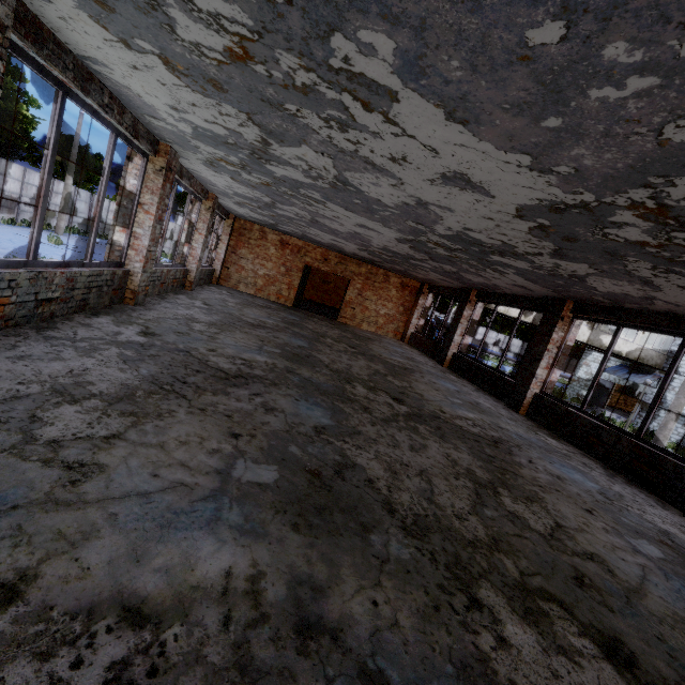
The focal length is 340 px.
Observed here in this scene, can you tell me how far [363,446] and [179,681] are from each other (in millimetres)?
2840

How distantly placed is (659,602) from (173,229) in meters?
43.6

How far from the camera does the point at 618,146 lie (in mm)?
2352

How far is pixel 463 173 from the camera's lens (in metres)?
3.56

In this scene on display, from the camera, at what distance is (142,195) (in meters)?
6.62

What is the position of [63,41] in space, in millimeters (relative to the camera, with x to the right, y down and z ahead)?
(-2926, -3161, 3594)

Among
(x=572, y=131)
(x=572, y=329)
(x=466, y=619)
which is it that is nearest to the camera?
(x=466, y=619)

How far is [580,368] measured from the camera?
29.8 m

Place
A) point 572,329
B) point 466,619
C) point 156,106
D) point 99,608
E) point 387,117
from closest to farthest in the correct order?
point 99,608, point 466,619, point 387,117, point 156,106, point 572,329

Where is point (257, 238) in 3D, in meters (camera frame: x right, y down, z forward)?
(-4.00, -4.91, 16.11)

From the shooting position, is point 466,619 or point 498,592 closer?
point 466,619

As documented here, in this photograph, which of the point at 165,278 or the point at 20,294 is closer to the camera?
the point at 20,294

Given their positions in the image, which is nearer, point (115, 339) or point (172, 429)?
point (172, 429)

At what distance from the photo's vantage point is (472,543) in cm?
293

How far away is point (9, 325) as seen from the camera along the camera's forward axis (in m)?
4.05

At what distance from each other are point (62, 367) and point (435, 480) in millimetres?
4169

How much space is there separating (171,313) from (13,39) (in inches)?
192

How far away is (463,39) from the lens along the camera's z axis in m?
1.90

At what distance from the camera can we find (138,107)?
4.93 m

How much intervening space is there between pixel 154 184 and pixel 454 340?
1085 centimetres

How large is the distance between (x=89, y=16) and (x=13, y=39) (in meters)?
0.91

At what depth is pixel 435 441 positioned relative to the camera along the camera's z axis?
5.04m

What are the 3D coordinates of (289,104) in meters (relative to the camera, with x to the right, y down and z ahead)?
(-0.51, -2.31, 3.32)
